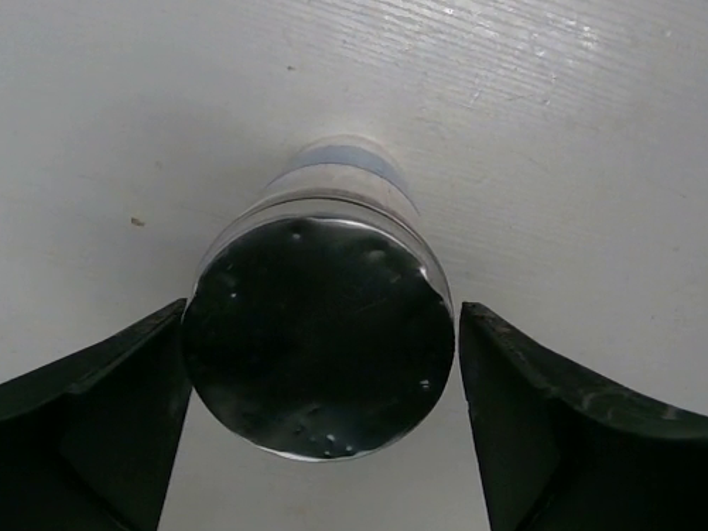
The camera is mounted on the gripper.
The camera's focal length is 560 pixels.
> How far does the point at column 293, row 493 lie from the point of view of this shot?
0.305 m.
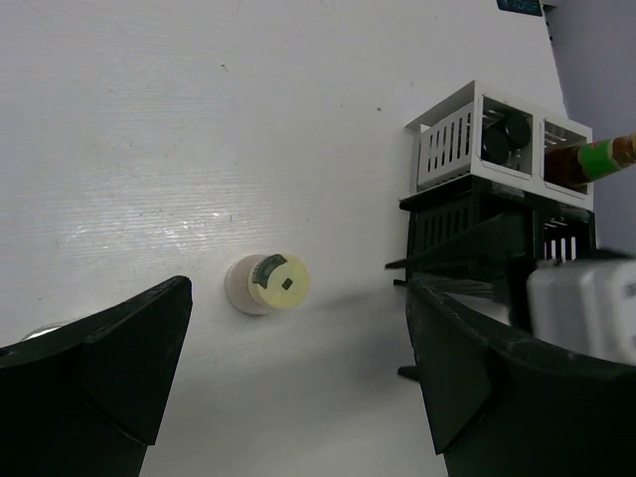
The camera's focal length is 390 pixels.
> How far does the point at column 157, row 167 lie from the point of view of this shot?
0.407 m.
